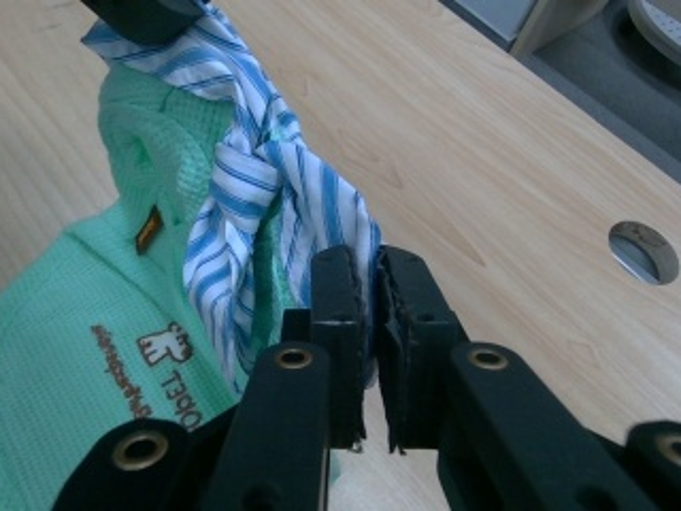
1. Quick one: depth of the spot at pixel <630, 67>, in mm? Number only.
1437
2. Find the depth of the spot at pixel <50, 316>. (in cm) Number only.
21.7
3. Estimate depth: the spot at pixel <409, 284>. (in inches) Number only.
3.4
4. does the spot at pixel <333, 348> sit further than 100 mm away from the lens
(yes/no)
No.
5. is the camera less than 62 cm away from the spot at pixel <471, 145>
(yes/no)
Yes.
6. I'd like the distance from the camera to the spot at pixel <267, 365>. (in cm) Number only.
6.6
